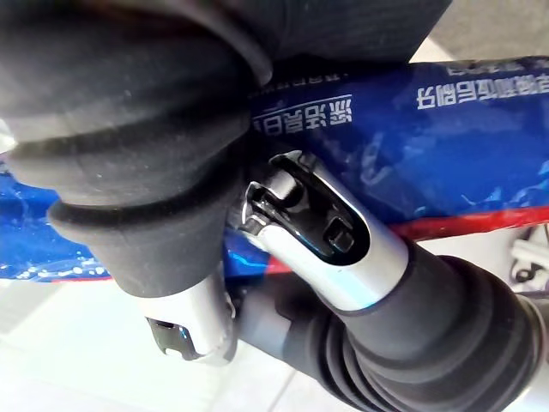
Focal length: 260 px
Q: Depth to point (255,72), please. Answer in centimeters.
A: Roughly 6.3 cm from the viewpoint.
Q: Distance of point (515,341) from camera < 22 cm?
A: yes
Q: Camera-to-point (49,215) range (centimeters)?
A: 6.1 cm from the camera.
Q: What's the z-distance of point (536,339) from the camera (centimeters)?
A: 9.8 cm.
Q: Depth comparison between point (123,139) and point (275,227): which is farther?
A: I'd go with point (275,227).
